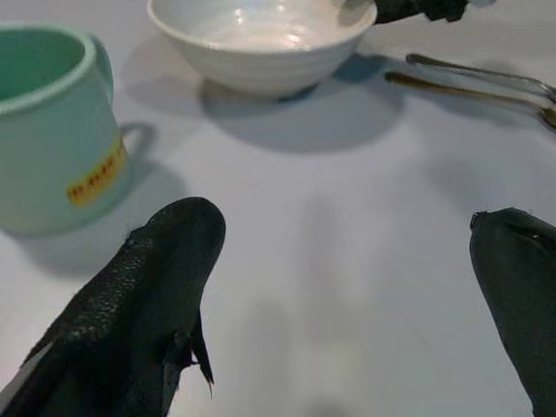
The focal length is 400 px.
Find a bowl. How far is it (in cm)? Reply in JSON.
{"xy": [258, 27], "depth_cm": 33.3}
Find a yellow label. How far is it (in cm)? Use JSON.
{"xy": [89, 187], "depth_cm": 19.2}
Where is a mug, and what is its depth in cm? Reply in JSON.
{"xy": [63, 153], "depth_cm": 17.2}
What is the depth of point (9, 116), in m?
0.147
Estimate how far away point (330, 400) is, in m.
0.156
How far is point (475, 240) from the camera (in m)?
0.097
